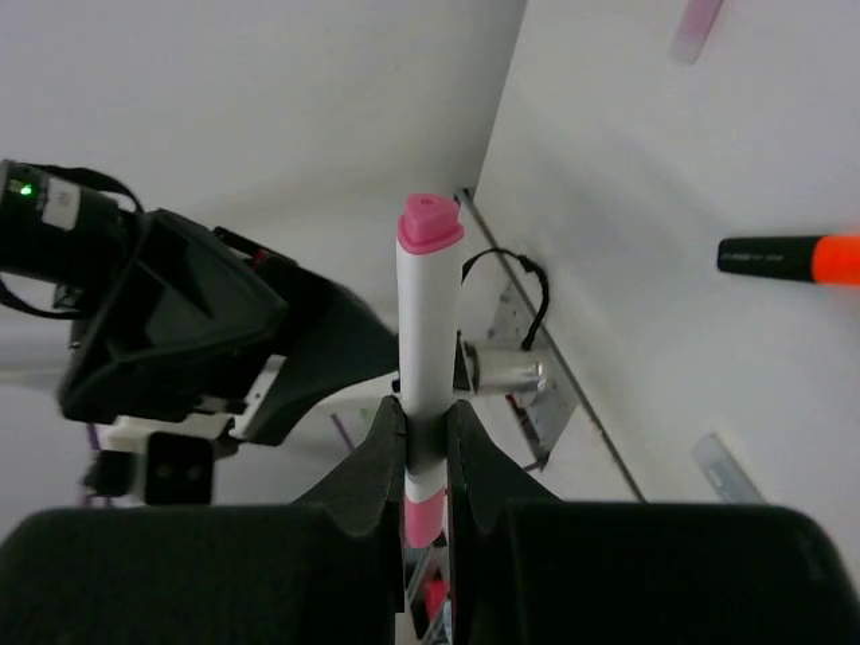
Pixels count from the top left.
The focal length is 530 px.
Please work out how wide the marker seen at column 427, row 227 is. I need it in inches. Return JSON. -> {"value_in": 0.5}
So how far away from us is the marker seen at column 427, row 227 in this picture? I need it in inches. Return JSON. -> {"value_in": 3.7}
